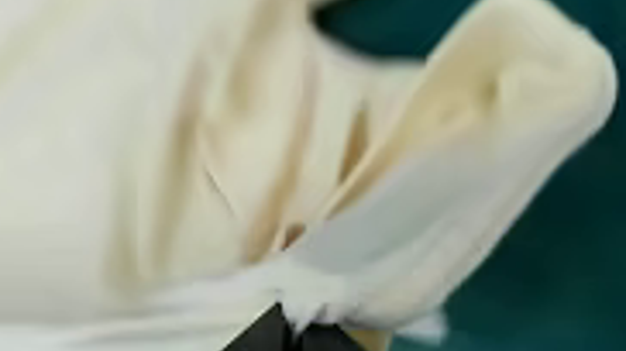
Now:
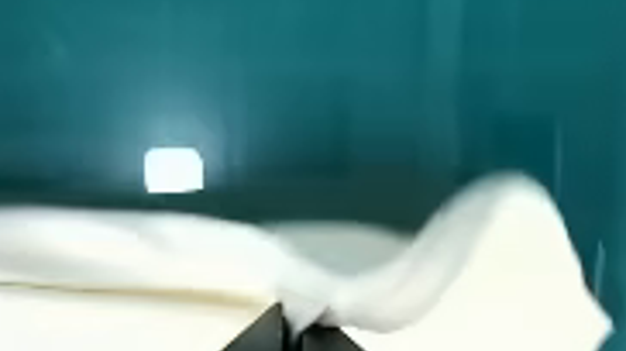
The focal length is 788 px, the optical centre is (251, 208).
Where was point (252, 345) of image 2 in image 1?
on the gripper
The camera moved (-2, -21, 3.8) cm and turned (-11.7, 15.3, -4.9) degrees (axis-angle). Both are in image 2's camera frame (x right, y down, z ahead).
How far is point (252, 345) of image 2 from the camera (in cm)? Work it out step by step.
Same point in image 1: it moves with the camera, so can't triangulate
Depth by eye ≈ 14.0 cm
